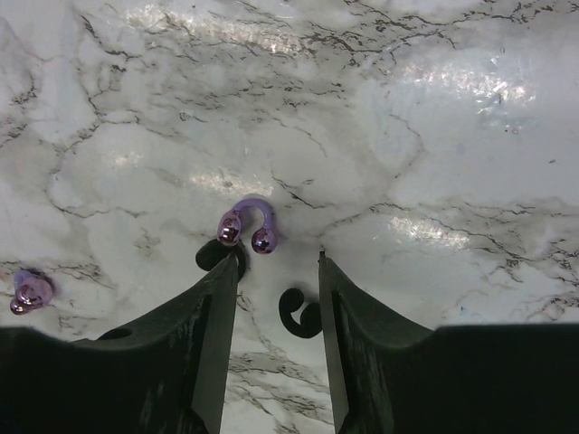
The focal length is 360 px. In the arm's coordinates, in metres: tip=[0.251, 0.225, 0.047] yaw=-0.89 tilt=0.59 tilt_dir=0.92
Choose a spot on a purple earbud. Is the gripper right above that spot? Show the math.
Purple earbud: pixel (33, 289)
Spot straight below the gripper: (290, 238)
Offset right in the picture ≈ -0.151 m
Offset up in the picture ≈ -0.035 m
Picture right, in the arm's axes = (cos(yaw), sin(yaw)) = (cos(-0.89), sin(-0.89)) = (0.629, -0.777)
Picture up, in the arm's axes = (-sin(yaw), cos(yaw)) = (0.777, 0.629)
Move = offset right * picture right + offset up * picture up = -0.151 * (0.629, -0.777) + (-0.035) * (0.777, 0.629) = (-0.122, 0.095) m
Goal = tip + move = (0.251, 0.225) + (-0.122, 0.095) = (0.129, 0.320) m
Distance to move = sqrt((-0.122)^2 + 0.095^2) = 0.155 m
Lined up (within 0.02 m)? 0.155 >= 0.02, so no
